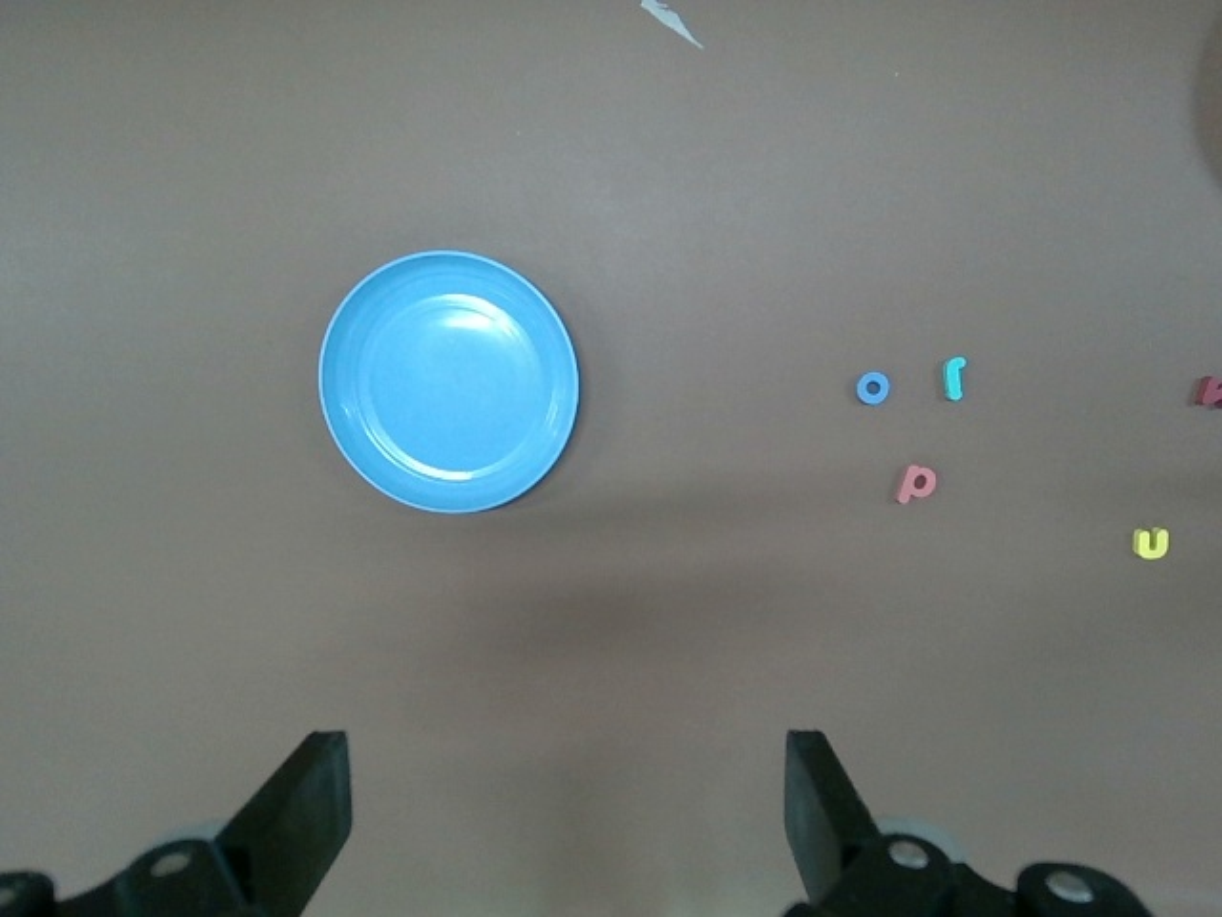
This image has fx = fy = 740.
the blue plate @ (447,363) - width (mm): 197
